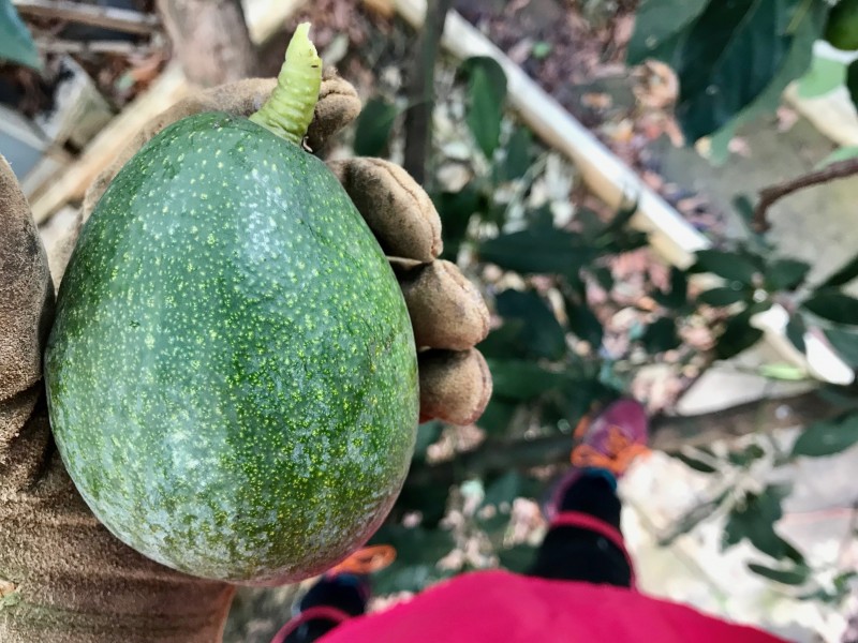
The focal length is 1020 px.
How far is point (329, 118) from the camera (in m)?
0.943
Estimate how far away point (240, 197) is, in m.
0.857
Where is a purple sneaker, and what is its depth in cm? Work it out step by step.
Pixel: (603, 447)
Edges: (543, 512), (642, 406)
Size in pixels = √((642 - 543)² + (512 - 406)²) = 145 px
Physical size ≈ 22.8 cm
Depth = focal length · physical size / size in pixels = 1020 · 22.8 / 145 = 160.4 cm
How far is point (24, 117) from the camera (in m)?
1.764
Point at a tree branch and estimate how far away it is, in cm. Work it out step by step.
Pixel: (660, 439)
Edges: (409, 475), (833, 407)
Size in pixels = √((833 - 409)² + (475 - 407)²) = 429 px
Physical size ≈ 60.7 cm
Depth = focal length · physical size / size in pixels = 1020 · 60.7 / 429 = 144.3 cm
